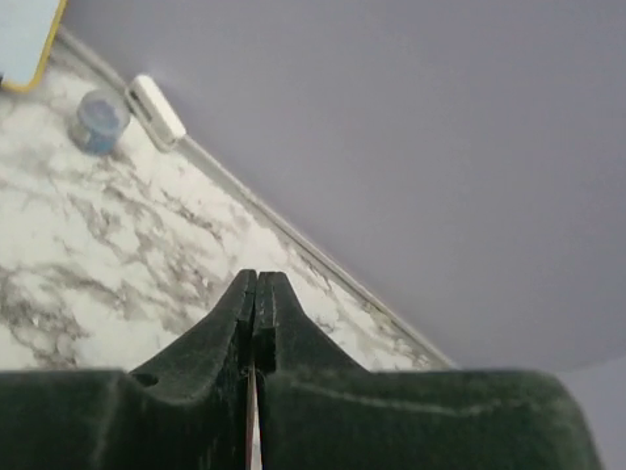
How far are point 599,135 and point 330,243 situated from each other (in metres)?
0.39

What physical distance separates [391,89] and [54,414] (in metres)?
0.61

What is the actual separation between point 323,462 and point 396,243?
74.7 centimetres

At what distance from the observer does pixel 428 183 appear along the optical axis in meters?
0.68

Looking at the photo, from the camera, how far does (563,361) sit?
84.2 cm

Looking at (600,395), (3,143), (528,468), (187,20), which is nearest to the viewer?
(528,468)

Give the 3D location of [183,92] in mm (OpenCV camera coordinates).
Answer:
(-177, -194, 687)

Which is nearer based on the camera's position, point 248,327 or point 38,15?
point 248,327

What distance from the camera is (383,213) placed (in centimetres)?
73.6

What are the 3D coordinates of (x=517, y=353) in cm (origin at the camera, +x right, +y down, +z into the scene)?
(33.1, 19.2, 86.2)

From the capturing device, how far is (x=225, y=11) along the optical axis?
1.946 feet

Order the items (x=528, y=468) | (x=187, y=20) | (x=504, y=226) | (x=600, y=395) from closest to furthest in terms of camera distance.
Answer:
(x=528, y=468)
(x=187, y=20)
(x=504, y=226)
(x=600, y=395)

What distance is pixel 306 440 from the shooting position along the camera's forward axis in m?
0.03

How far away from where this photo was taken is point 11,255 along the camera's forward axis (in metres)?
0.50

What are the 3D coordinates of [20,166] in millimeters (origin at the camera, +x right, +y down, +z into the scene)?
(-321, -75, 543)

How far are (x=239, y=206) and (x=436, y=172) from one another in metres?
0.27

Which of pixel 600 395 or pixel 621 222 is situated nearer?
pixel 621 222

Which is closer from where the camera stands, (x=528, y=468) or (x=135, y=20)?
(x=528, y=468)

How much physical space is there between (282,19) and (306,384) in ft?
1.99

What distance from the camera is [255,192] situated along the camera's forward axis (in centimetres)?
77.1

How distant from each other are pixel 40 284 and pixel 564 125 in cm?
58.3

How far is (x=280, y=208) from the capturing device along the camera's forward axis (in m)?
0.78

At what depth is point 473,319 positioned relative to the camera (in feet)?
2.74
